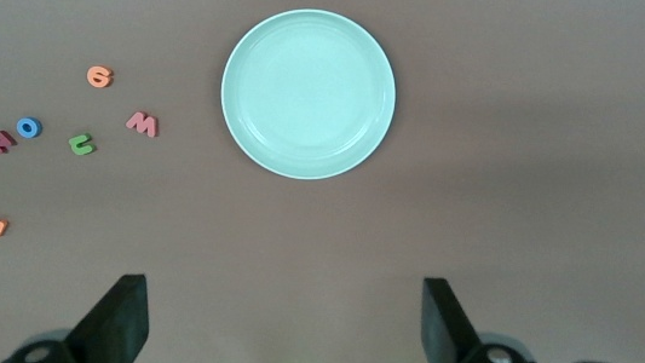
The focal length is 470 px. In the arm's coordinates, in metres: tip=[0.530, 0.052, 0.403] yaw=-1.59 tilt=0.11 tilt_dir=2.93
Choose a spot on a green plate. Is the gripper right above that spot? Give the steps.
Green plate: pixel (307, 93)
Where the gripper would land: (314, 94)
Gap right in the image ≈ -0.008 m
Gap up in the image ≈ 0.000 m
Image right, in the arm's axes = (cos(yaw), sin(yaw)) = (cos(-1.59), sin(-1.59)) = (-0.019, -1.000)
Image up, in the arm's axes = (-sin(yaw), cos(yaw)) = (1.000, -0.019)
Move = gap right × image right + gap up × image up = -0.008 × (-0.019, -1.000) + 0.000 × (1.000, -0.019) = (0.000, 0.008) m
Goal = tip + move = (0.530, 0.052) + (0.000, 0.008) = (0.530, 0.060) m
Distance to move = √(0.000² + 0.008²) = 0.008 m
Lined up (within 0.02 m)? 0.008 < 0.02, so yes
